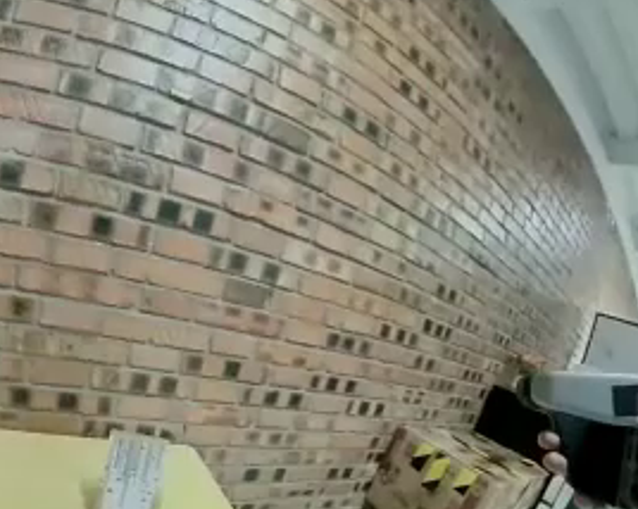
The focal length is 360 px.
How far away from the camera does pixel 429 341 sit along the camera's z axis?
1258 mm

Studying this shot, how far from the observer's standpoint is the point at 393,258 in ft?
3.585

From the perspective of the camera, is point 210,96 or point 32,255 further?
point 210,96

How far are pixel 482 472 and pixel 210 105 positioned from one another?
120.5 centimetres

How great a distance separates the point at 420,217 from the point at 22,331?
1080mm

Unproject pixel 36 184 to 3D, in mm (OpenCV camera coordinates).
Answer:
(-471, -159, 522)

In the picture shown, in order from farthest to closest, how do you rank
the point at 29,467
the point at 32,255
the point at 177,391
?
1. the point at 177,391
2. the point at 32,255
3. the point at 29,467

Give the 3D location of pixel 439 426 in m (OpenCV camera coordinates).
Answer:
(0.525, 0.658, 1.399)

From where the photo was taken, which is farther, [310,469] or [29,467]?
[310,469]

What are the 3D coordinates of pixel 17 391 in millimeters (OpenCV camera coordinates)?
(-562, 231, 483)

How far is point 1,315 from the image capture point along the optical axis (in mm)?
474

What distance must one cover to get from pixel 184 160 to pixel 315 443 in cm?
83.5

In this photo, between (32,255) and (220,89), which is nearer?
(32,255)

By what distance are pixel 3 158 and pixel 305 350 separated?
79.4 centimetres

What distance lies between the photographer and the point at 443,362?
1.340 meters

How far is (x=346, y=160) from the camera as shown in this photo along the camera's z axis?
95.7cm

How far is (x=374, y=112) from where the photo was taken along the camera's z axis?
101.0 cm

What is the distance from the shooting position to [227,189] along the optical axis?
0.758 meters

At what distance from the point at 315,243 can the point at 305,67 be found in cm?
41.2

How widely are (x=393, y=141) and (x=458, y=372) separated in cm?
89.7

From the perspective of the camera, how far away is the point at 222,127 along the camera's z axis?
74.7 centimetres

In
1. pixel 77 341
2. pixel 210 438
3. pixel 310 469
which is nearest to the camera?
pixel 77 341

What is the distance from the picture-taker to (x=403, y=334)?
1159 millimetres
